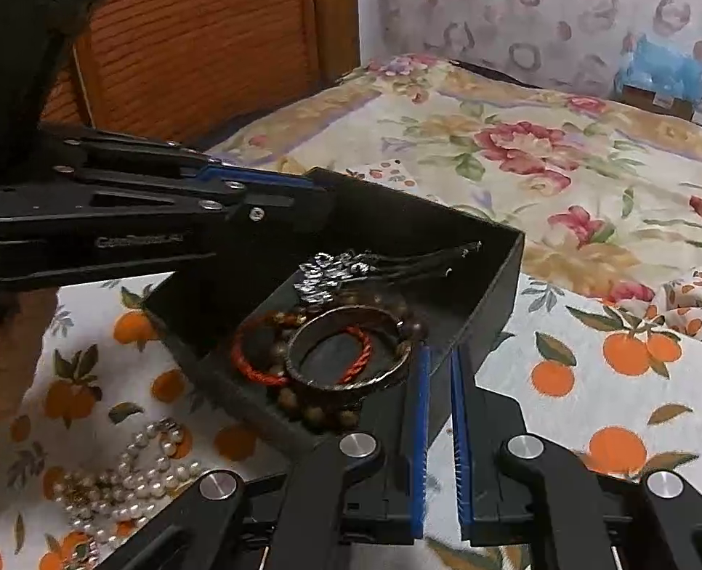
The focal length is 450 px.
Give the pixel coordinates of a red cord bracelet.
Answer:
(256, 354)

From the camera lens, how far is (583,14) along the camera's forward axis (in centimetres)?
143.6

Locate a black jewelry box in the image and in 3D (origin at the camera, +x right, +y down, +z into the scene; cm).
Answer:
[492, 289], at (5.4, 0.2, 16.7)

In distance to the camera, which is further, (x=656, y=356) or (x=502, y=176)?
(x=502, y=176)

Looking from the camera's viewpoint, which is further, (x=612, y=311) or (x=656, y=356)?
(x=612, y=311)

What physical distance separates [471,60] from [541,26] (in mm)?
394

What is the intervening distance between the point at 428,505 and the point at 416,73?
1.296 metres

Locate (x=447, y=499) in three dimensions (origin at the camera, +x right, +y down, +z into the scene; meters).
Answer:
(0.036, 0.089, 0.166)

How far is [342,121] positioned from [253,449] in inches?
37.14

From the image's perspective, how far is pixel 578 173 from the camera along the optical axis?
829 millimetres

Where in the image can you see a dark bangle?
(347, 361)

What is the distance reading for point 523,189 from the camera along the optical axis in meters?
0.801

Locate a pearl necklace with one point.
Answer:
[128,478]

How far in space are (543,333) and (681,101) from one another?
67.80 inches

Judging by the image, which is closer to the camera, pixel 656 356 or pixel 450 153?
pixel 656 356

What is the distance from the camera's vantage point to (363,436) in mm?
86

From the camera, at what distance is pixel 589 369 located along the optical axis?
0.194 metres

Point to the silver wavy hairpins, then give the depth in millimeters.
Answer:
(332,271), 242 millimeters

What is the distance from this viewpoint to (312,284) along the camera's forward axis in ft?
0.774

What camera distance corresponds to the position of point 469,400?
95 mm

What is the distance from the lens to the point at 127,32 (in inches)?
29.77

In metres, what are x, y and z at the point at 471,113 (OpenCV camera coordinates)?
(0.311, -0.455, 1.095)
